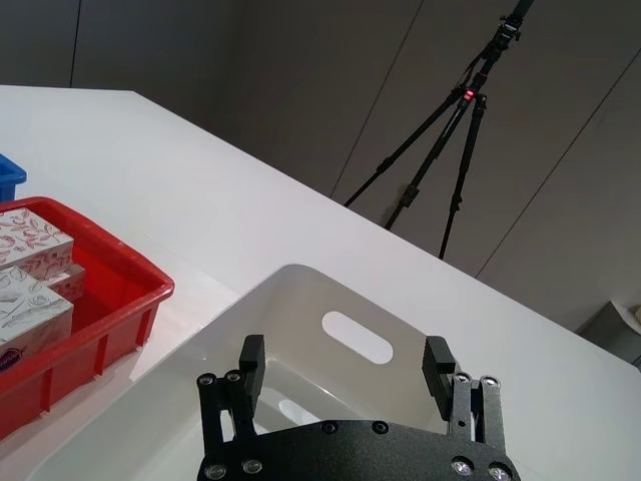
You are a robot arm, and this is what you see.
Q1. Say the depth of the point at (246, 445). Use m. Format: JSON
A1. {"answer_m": 0.134}

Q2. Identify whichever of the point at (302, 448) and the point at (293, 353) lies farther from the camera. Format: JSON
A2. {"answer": "point at (293, 353)"}

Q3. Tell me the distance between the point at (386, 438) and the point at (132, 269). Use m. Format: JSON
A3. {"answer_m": 0.342}

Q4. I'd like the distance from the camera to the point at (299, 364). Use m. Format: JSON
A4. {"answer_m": 0.472}

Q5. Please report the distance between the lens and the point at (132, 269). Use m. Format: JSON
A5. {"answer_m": 0.399}

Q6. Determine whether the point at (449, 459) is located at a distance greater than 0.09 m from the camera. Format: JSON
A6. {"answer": true}

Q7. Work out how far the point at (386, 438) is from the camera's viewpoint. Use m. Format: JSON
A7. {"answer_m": 0.137}

